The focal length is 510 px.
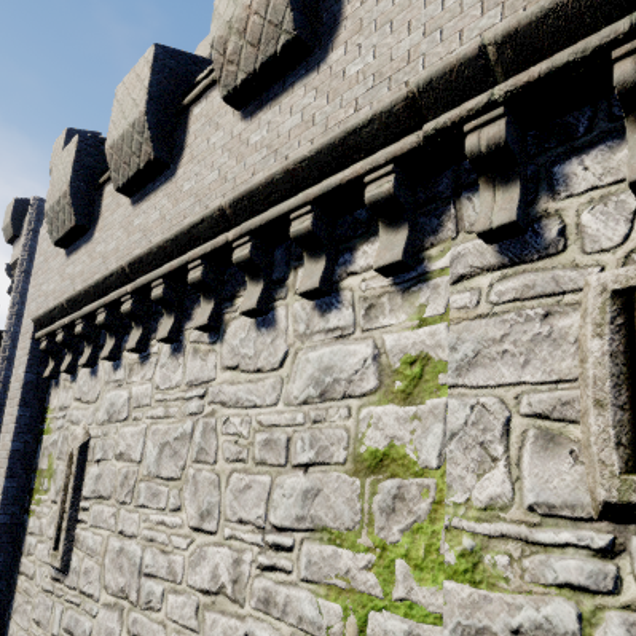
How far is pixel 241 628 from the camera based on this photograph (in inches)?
189

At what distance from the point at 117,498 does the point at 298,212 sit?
5167mm

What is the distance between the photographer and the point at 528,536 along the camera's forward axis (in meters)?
3.19

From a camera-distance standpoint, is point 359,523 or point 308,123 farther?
point 308,123

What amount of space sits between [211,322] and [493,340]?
3826mm

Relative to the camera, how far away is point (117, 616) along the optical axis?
6.51 meters

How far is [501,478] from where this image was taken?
3440mm

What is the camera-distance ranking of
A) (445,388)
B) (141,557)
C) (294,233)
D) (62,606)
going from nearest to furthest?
(445,388) < (294,233) < (141,557) < (62,606)

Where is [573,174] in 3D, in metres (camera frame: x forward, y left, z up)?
(3.80, -1.79, 0.97)

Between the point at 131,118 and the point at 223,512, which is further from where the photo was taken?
the point at 131,118

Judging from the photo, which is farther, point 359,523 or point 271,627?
point 271,627

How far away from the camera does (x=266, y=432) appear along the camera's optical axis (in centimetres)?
538

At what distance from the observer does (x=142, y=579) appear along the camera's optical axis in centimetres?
631

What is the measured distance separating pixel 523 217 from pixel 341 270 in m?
1.90

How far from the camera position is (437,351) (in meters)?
4.17

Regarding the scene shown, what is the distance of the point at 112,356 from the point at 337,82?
5.71 m

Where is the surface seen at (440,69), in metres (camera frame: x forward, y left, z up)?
(4.25, -0.94, 1.87)

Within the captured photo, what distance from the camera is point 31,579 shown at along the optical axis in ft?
29.6

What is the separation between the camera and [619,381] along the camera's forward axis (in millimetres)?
3046

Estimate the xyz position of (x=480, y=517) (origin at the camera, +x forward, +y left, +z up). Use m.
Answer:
(3.45, -1.14, -1.41)

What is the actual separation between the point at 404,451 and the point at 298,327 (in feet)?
6.39

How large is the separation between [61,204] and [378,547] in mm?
9044

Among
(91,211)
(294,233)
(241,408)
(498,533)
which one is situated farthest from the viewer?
(91,211)
